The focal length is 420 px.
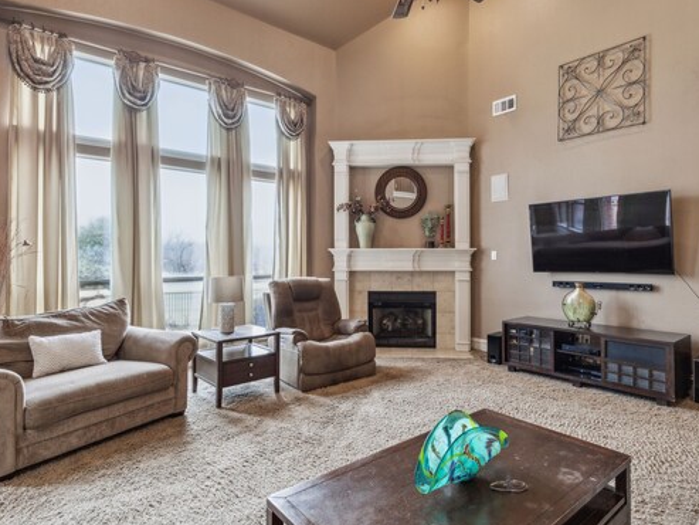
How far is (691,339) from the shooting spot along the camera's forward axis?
11.8 feet

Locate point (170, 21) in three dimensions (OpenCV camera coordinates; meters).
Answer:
(-1.86, -2.52, 4.60)

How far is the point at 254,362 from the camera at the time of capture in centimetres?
367

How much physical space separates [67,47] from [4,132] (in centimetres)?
95

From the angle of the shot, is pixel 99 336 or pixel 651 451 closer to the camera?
pixel 651 451

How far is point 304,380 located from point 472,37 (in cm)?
481

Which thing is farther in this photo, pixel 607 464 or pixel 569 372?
pixel 569 372

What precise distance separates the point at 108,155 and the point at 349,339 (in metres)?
3.03

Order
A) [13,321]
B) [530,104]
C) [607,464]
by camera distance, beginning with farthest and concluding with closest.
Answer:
[530,104] > [13,321] > [607,464]

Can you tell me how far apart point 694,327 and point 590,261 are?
3.41 feet

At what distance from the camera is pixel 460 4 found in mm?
5584

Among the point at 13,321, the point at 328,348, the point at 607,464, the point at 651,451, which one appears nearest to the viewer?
the point at 607,464

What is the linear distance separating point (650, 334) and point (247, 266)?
14.2 feet

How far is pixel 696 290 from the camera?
3.59m

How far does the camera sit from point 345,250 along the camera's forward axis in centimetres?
555

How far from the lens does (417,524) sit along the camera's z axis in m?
1.24

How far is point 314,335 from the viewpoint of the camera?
14.7 ft

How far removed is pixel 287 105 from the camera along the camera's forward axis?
18.6 feet

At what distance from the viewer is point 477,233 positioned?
546cm

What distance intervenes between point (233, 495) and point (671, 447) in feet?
8.74

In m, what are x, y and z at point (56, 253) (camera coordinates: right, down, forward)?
(-2.65, -0.08, 4.02)

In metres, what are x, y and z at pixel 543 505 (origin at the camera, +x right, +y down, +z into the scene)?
(0.62, 0.77, 1.29)

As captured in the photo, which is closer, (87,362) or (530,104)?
(87,362)
